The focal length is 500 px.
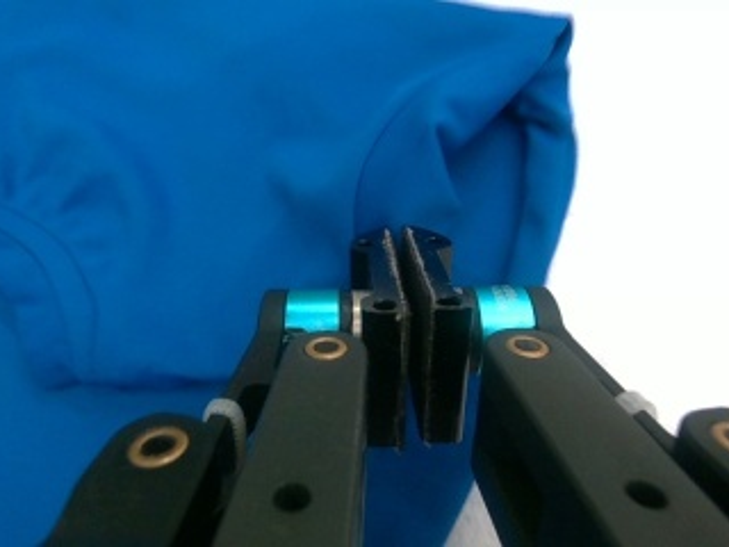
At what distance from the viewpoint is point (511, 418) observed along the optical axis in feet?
0.21

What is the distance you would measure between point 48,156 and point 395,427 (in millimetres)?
161

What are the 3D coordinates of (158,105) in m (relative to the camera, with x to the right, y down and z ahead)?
(-0.075, -0.061, 0.177)

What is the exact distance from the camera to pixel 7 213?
16.2 centimetres

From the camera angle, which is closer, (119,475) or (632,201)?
(119,475)

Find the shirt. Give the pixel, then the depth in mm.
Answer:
(149, 137), 170 mm

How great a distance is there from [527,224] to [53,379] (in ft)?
0.44

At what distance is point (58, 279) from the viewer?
14.3 cm

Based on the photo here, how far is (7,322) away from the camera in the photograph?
14.5 centimetres

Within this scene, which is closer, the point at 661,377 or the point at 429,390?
the point at 429,390

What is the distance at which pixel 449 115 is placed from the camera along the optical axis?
14.1 centimetres

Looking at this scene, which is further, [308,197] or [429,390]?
[308,197]

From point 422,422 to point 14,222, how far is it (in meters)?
0.15

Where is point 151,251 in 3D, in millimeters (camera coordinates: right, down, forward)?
(-65, -7, 147)

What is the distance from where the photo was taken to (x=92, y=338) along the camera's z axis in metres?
0.13

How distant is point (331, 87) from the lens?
6.45 inches

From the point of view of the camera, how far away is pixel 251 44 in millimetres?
181

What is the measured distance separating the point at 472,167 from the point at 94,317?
0.12m
